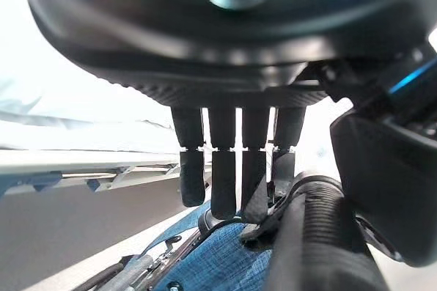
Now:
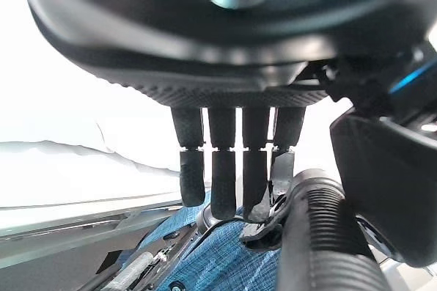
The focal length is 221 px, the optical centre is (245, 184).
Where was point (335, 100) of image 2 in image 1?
on the gripper
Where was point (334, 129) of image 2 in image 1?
on the gripper
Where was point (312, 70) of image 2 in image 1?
on the gripper
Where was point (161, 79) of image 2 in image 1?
on the gripper
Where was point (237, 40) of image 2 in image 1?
on the gripper
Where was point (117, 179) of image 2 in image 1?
hidden
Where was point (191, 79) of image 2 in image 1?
on the gripper
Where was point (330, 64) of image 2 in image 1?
on the gripper
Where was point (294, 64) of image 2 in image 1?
on the gripper
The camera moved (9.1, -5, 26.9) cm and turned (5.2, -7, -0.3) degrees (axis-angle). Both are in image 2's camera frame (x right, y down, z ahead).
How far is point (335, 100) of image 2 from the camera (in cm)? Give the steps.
In image 1: it moves with the camera, so can't triangulate
Estimated depth ≈ 7.0 cm
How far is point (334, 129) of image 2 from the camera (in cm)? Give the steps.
In image 1: it moves with the camera, so can't triangulate
Estimated depth ≈ 6.8 cm
